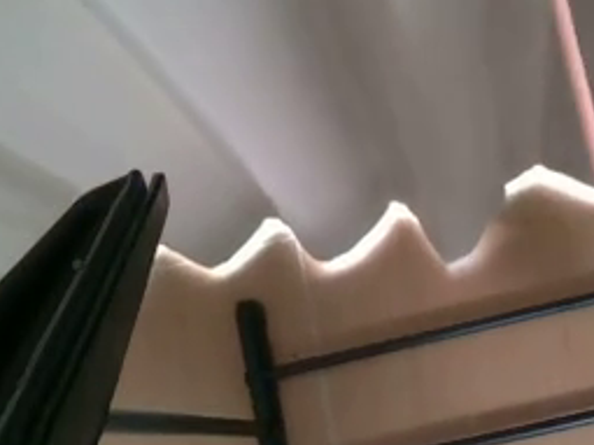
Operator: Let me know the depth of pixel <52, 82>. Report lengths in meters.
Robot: It's 0.682 meters away.
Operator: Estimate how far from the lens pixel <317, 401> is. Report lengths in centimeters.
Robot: Close to 117.5 centimeters.
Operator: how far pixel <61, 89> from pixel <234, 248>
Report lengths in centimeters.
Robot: Roughly 57.4 centimeters.
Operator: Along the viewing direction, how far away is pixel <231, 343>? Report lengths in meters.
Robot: Around 1.237 meters.
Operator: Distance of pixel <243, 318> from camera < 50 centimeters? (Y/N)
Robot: N
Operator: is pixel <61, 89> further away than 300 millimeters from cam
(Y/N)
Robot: Y
